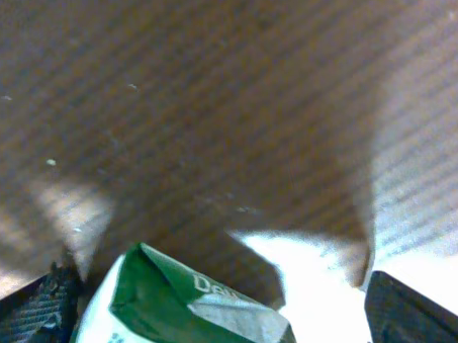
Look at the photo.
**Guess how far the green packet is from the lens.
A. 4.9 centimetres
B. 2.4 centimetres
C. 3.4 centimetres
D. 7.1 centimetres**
D. 7.1 centimetres

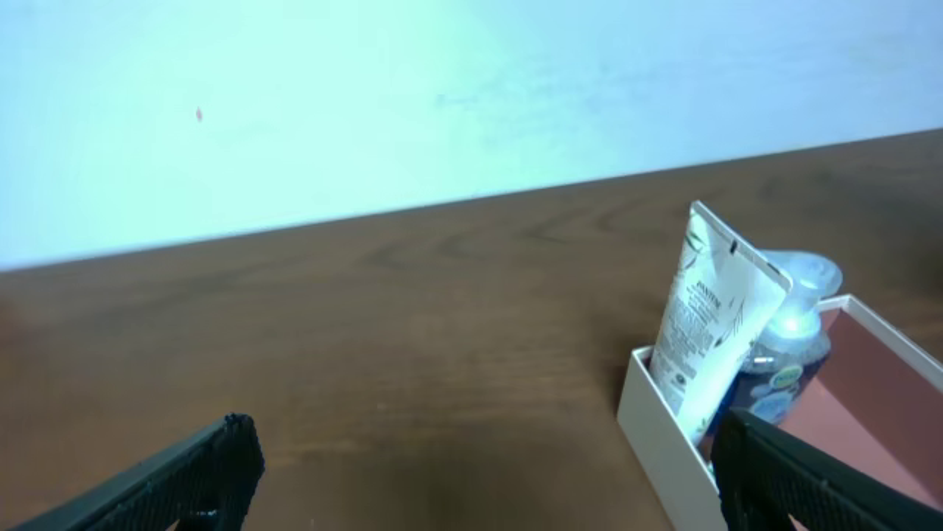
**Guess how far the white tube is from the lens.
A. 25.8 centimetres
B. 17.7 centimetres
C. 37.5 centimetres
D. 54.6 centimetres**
A. 25.8 centimetres

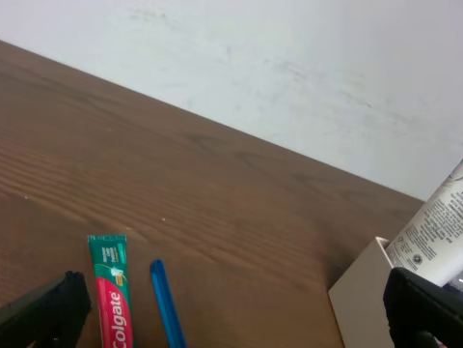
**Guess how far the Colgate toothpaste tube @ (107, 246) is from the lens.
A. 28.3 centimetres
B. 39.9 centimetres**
A. 28.3 centimetres

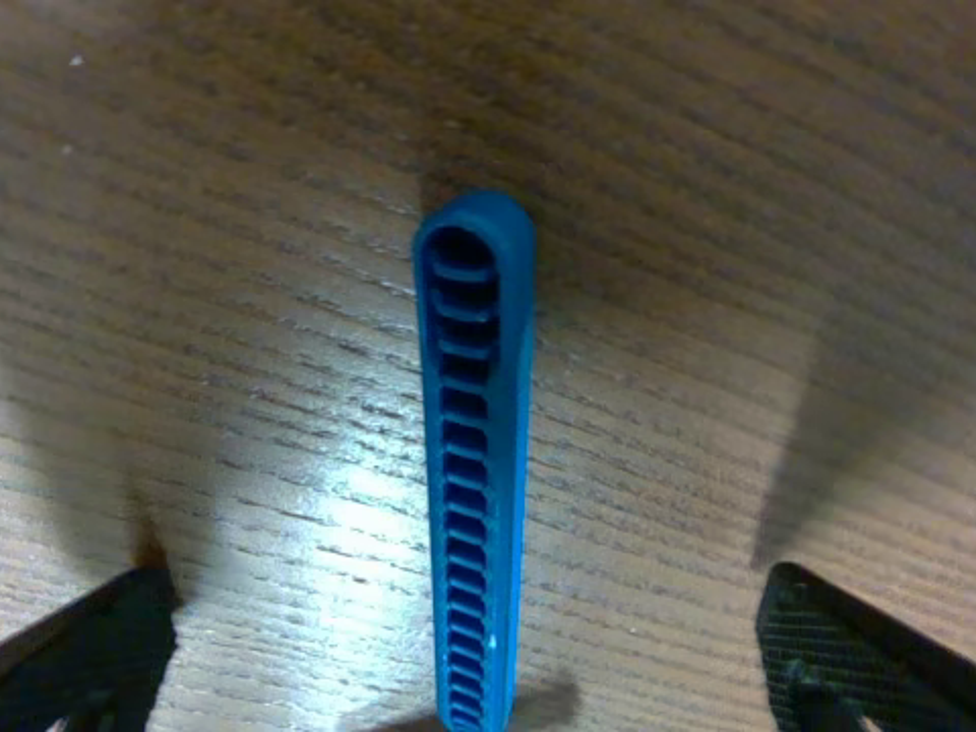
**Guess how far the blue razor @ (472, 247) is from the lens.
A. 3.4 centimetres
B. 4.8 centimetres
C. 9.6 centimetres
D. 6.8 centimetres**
D. 6.8 centimetres

